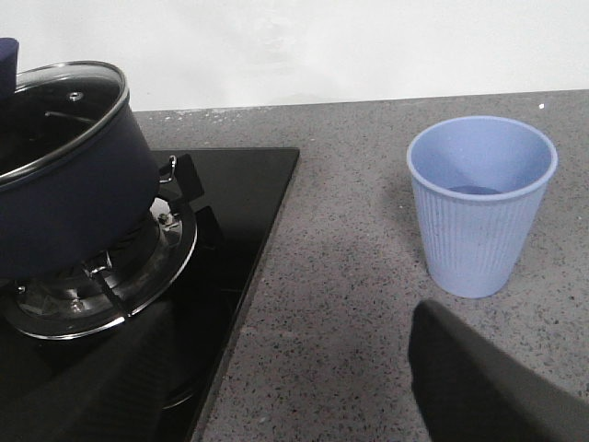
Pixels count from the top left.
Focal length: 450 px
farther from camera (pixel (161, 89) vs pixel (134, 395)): pixel (161, 89)
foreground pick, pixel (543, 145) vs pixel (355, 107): pixel (543, 145)
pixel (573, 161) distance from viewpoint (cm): 40.9
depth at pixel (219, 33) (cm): 53.0
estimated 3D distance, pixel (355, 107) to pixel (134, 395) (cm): 50.4
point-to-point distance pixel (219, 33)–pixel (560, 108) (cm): 37.8
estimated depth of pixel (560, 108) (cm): 46.8
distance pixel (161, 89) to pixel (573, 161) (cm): 48.1
